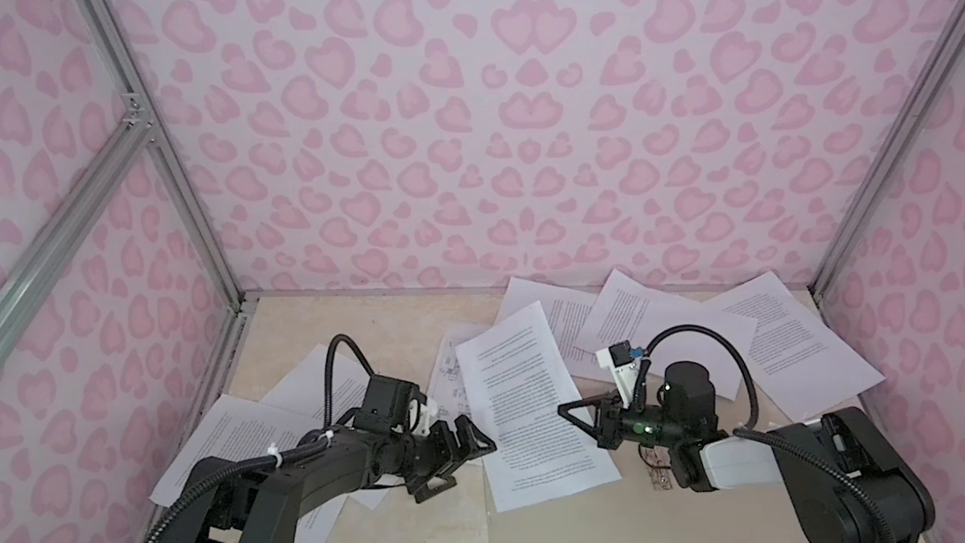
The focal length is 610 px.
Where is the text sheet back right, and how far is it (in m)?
(802, 364), 1.114 m
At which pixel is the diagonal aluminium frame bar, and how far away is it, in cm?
(98, 171), 84.2 cm
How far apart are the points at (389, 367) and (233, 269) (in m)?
0.395
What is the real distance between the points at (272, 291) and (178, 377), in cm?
26.5
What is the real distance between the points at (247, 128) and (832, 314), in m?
1.150
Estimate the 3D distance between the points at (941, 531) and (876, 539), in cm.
57.7
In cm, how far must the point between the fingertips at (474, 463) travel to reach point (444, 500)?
7.6
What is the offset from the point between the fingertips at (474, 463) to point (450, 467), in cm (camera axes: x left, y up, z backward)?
2.9, 1.4, 9.3
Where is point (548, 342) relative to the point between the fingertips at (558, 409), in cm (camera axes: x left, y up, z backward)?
1.7, 10.2, 0.7
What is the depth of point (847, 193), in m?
1.103
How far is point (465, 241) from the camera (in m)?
1.184
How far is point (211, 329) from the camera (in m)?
1.215
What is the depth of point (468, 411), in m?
1.052
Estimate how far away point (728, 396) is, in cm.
106.3
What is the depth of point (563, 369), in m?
0.911
